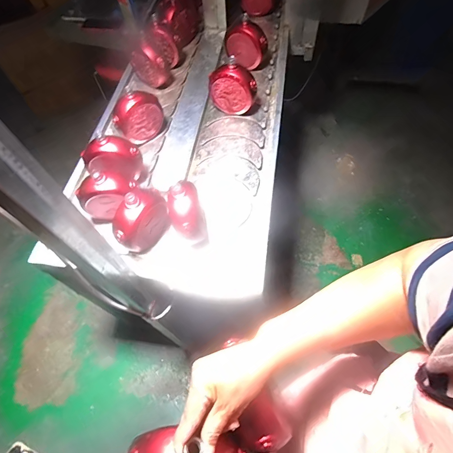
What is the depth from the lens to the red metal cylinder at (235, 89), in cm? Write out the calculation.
Edges: (212, 71), (250, 108)
Real span across the view ≈ 15.1 cm
Span in pixels = √((250 − 212)² + (108 − 71)²) = 53 px
Focal length ≈ 320 px
Distance = focal length × real span / span in pixels = 320 × 15.1 / 53 = 91.2 cm
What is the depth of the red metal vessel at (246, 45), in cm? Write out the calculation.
Edges: (228, 29), (262, 61)
Real span across the view ≈ 14.4 cm
Span in pixels = √((262 − 228)² + (61 − 29)²) = 47 px
Distance = focal length × real span / span in pixels = 320 × 14.4 / 47 = 98.0 cm
